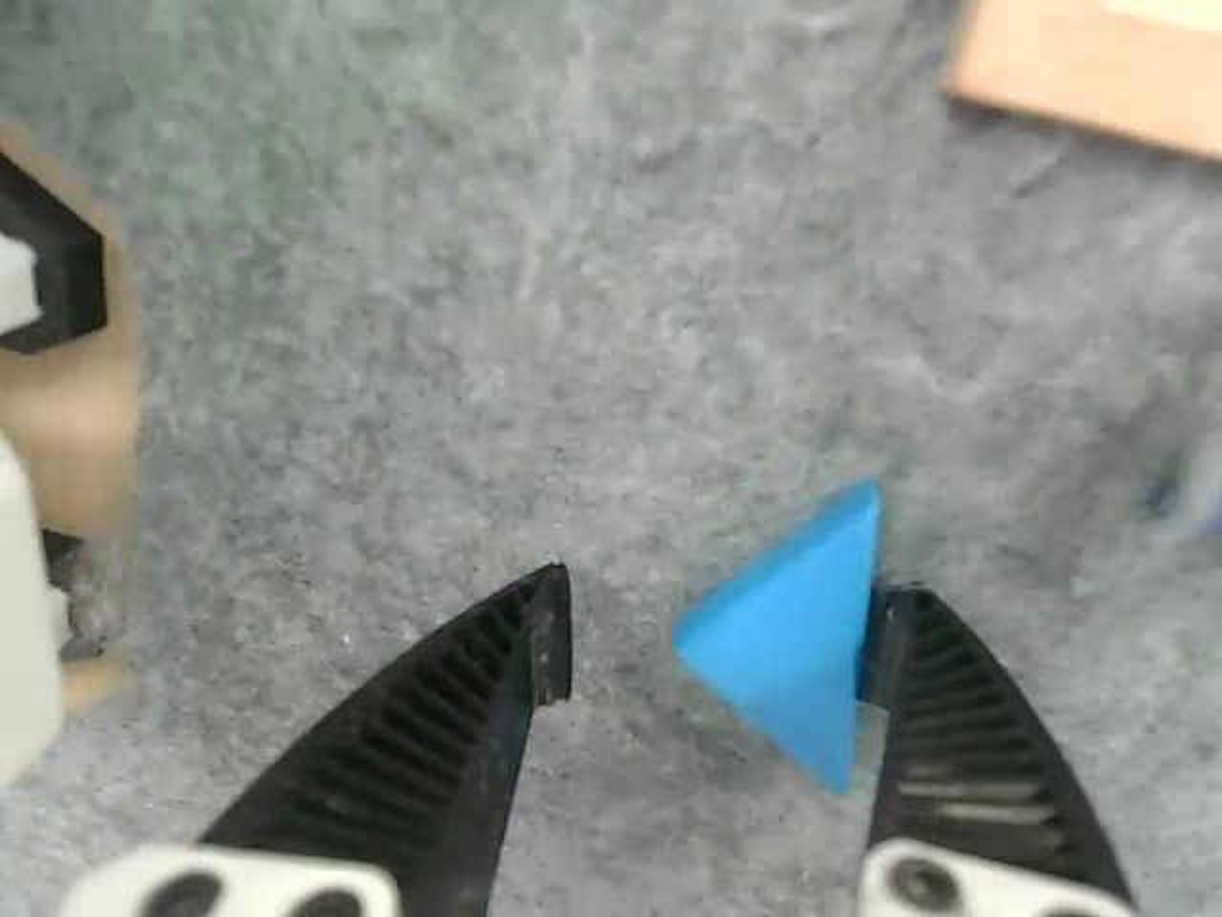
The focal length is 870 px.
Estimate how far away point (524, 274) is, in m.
0.106
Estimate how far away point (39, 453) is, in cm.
12.4
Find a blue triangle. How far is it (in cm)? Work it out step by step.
Position in the image: (793, 640)
Opposite edges: (682, 615), (866, 637)
Apparent size = sqrt((866 - 682)^2 + (637 - 615)^2) = 185 px
True size ≈ 2.5 cm
Distance from the camera = focal length * true size / apparent size = 870 * 2.5 / 185 = 11.8 cm
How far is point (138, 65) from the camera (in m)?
0.099
